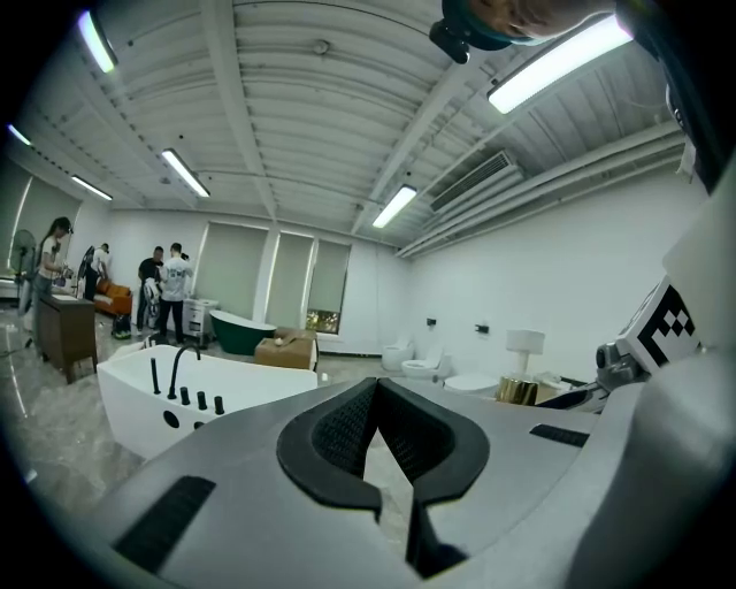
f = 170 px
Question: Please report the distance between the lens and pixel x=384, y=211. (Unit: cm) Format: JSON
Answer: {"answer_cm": 233.5}

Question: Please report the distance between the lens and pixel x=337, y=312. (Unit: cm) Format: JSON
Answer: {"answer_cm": 367.0}

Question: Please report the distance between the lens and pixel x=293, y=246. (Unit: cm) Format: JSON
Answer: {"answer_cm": 344.2}

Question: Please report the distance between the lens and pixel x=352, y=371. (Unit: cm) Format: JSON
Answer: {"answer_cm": 281.4}

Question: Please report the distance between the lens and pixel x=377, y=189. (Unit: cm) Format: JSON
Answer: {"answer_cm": 204.4}

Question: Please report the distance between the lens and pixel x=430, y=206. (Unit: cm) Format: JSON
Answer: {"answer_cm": 227.1}

